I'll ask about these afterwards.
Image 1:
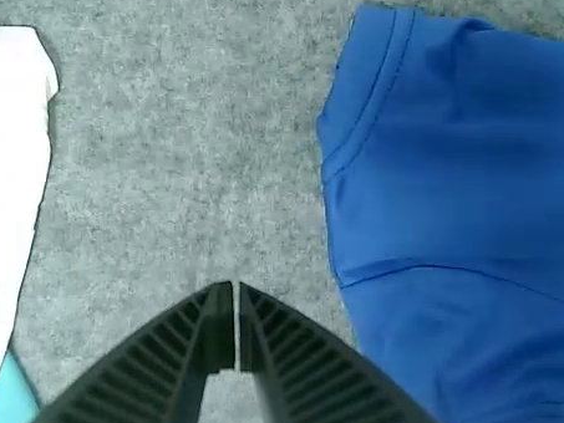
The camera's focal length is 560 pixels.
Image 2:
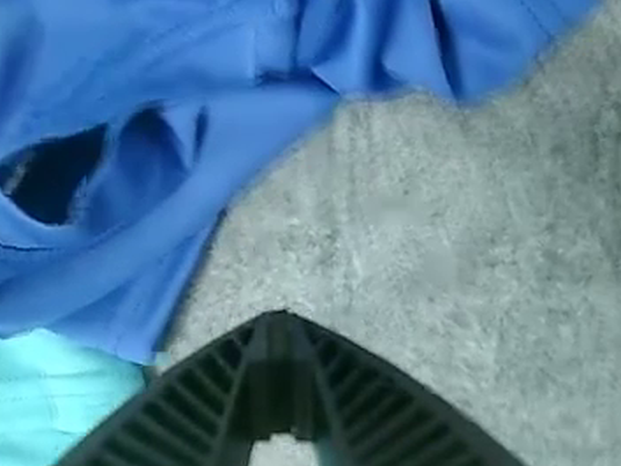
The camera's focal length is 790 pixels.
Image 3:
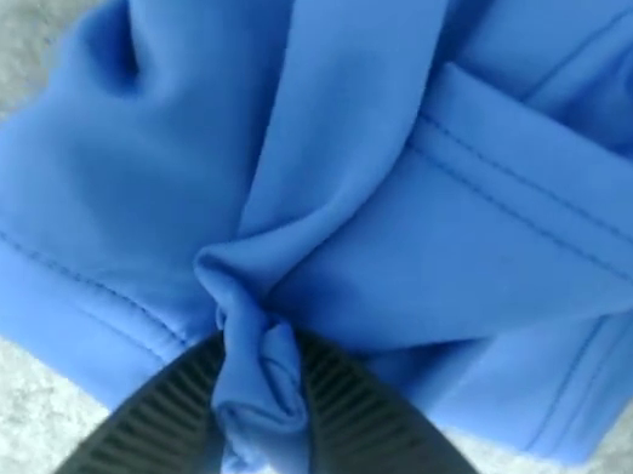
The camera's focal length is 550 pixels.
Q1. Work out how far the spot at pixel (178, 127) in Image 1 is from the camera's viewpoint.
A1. 10.5 inches.

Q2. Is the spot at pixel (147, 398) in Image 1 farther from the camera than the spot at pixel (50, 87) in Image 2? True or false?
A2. False.

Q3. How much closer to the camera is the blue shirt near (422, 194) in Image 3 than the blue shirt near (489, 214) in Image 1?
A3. 5.1 inches.

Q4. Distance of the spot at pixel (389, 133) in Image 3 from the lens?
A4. 4.4 inches.

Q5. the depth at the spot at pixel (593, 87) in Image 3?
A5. 4.8 inches.

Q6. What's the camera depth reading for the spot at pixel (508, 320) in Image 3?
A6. 4.9 inches.

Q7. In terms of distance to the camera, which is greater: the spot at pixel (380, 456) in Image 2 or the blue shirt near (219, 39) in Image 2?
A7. The blue shirt near (219, 39) in Image 2.

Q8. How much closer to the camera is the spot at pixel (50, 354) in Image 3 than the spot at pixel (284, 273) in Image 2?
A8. 4.6 inches.

